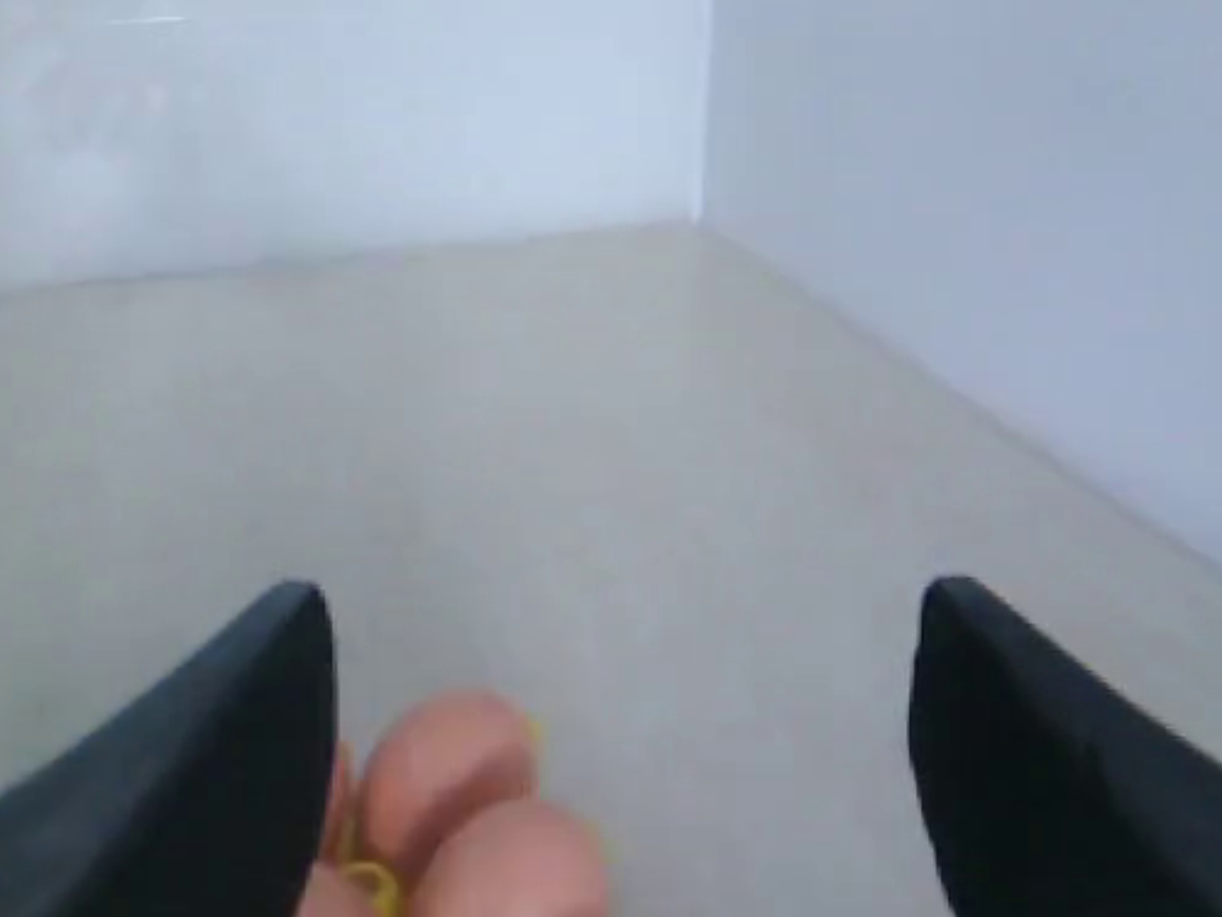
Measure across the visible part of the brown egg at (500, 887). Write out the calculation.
Real size ≈ 4.0 cm
Opposite edges: (419, 887), (607, 887)
Size in pixels = 607 - 419 = 188 px
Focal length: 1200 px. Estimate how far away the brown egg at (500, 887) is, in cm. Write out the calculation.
Depth = focal length * real size / size in pixels = 1200 * 4.0 / 188 = 25.5 cm
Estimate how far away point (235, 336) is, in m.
0.705
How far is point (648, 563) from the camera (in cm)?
48.1
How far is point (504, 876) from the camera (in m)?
0.253
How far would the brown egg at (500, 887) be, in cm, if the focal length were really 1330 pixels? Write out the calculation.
Depth = focal length * real size / size in pixels = 1330 * 4.0 / 188 = 28.3 cm
